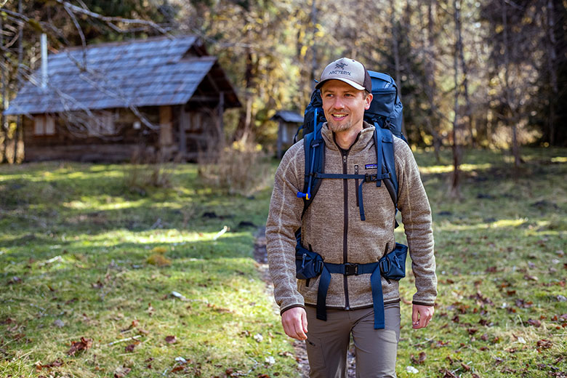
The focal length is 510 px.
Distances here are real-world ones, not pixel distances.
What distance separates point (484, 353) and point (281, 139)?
21026 mm

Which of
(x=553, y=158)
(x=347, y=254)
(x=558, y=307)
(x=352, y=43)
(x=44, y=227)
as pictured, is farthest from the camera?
(x=352, y=43)

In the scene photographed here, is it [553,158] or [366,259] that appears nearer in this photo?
[366,259]

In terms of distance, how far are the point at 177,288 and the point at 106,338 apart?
1451 mm

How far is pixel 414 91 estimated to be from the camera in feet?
79.2

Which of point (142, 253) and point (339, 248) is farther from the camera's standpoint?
point (142, 253)

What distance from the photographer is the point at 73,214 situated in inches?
438

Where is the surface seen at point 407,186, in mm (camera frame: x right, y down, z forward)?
(647, -13, 2684)

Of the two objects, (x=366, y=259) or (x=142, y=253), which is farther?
(x=142, y=253)

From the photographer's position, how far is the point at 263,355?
15.0 ft

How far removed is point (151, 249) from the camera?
7.62m

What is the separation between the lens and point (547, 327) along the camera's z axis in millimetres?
4711

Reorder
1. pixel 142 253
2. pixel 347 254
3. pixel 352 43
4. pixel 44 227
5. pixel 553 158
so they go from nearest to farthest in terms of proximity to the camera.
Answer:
pixel 347 254 < pixel 142 253 < pixel 44 227 < pixel 553 158 < pixel 352 43

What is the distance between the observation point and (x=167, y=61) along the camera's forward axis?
21.7 metres

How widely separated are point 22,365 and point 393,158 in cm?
312

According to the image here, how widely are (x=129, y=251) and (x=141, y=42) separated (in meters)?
18.5

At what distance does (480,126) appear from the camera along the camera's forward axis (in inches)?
1129

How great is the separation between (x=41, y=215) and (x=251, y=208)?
4746mm

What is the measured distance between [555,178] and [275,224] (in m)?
15.3

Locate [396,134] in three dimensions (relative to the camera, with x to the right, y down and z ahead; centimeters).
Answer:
(65, -31, 297)

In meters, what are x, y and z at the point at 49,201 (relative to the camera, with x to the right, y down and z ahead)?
(-5.49, 0.30, 12.05)

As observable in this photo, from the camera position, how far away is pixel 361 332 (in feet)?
8.48

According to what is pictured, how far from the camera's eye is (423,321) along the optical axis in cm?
267
